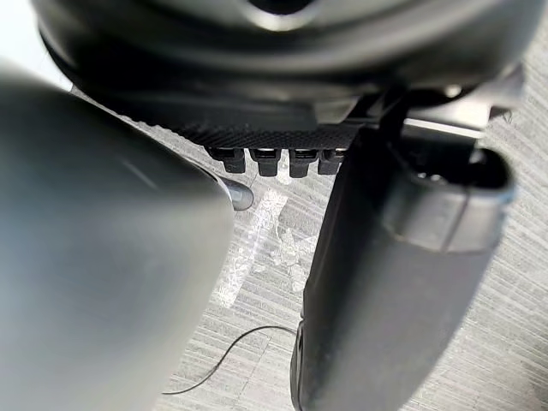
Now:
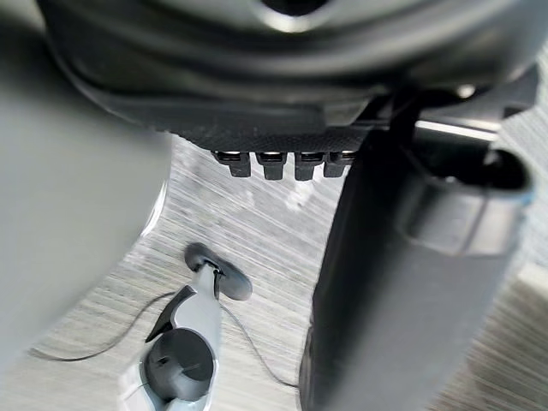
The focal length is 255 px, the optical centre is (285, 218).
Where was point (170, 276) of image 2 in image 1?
[257, 313]
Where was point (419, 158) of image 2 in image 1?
on the gripper
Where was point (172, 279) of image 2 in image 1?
[258, 315]
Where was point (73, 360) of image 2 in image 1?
[172, 393]
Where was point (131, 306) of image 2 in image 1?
[223, 342]
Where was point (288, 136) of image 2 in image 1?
on the gripper
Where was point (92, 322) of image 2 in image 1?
[189, 357]
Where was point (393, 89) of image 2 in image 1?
on the gripper
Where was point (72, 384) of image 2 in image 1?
out of view
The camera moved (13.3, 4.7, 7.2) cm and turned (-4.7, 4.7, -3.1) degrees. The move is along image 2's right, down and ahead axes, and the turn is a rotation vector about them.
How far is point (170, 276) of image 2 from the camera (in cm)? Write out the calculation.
Match in image 1: (257, 313)
Lens distortion: small
With the camera's turn undone = (257, 313) rotated by (4.7, -4.7, 3.1) degrees = (232, 289)
Disparity in x = 232 − 170 = 62 px
Pixels from centre = 232 − 285 = -53 px
Depth = (focal length × move right − pixels from centre × move ahead) / disparity = (255 × 13.3 − (-53) × 7.2) / 62 = (3391.5 − (-381.6)) / 62 = 3773.1 / 62 = 60.9 cm
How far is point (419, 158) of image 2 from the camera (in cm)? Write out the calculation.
Match in image 1: it moves with the camera, so can't triangulate
Depth ≈ 4.3 cm
